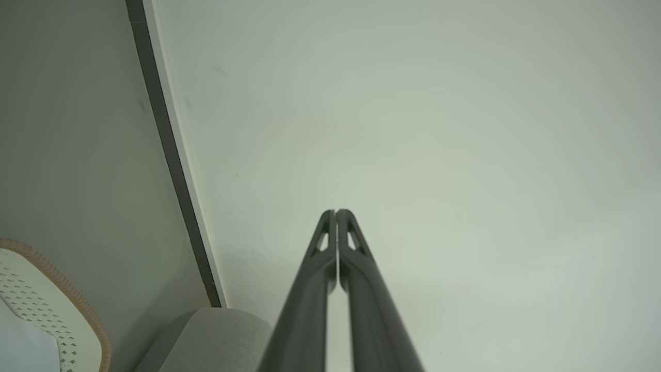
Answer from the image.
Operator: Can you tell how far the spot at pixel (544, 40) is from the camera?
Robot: 0.540 m.
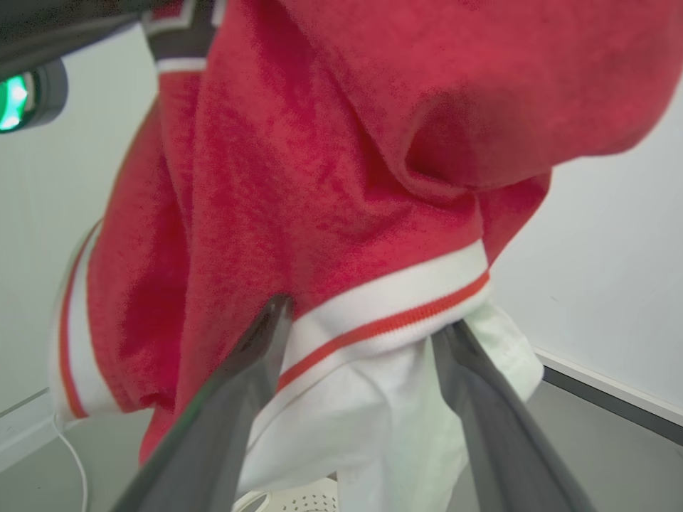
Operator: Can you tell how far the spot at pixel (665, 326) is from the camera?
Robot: 0.499 m.
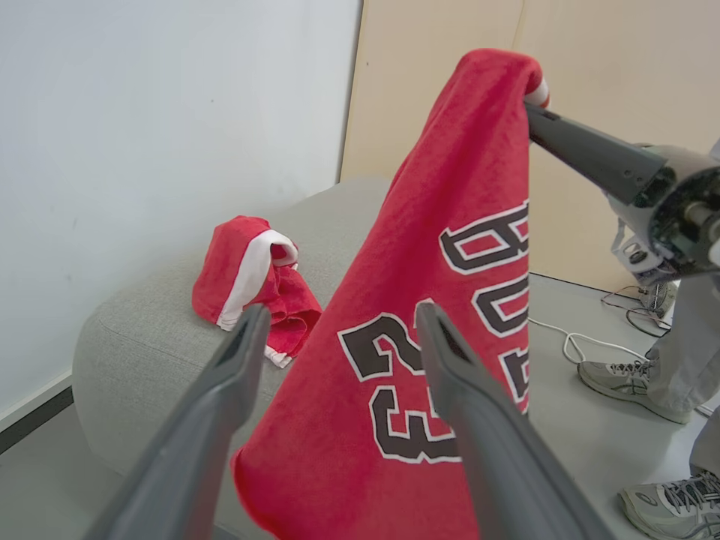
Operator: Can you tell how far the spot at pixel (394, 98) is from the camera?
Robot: 1.430 m.
